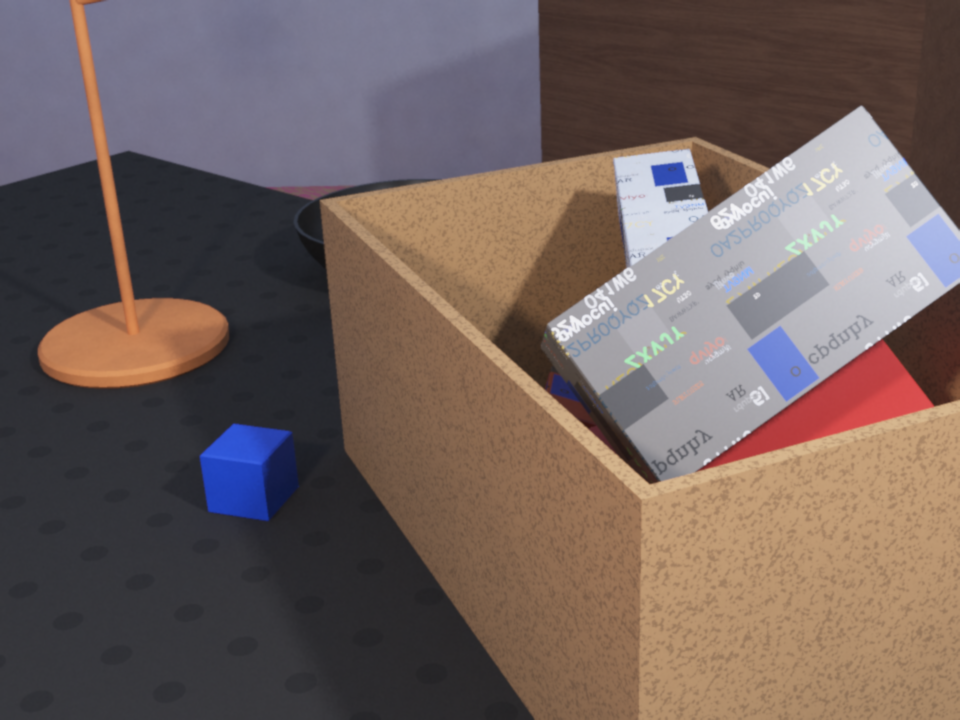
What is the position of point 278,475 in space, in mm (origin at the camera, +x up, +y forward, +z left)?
(-69, 758, 120)

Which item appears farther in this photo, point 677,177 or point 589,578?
point 677,177

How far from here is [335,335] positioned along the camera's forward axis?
788mm

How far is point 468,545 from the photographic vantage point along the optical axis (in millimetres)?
627

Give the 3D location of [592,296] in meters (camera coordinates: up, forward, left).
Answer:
(0.027, 0.550, -0.049)

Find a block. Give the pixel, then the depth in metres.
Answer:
(249, 472), 0.741 metres

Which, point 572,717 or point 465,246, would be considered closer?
point 572,717

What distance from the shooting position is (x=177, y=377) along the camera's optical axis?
3.078 ft

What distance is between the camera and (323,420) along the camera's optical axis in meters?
0.867

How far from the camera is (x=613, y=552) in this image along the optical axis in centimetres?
46.8

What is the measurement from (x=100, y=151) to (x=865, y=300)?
0.586 m

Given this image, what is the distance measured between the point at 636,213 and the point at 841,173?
6.42 inches

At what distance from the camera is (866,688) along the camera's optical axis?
0.526 meters

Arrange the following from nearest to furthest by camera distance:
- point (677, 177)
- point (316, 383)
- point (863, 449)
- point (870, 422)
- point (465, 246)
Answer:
point (863, 449) → point (870, 422) → point (677, 177) → point (465, 246) → point (316, 383)

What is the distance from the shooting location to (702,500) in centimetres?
44.9

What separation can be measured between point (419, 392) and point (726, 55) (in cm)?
105.2

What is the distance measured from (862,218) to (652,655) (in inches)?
8.57

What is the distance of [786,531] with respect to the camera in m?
0.472
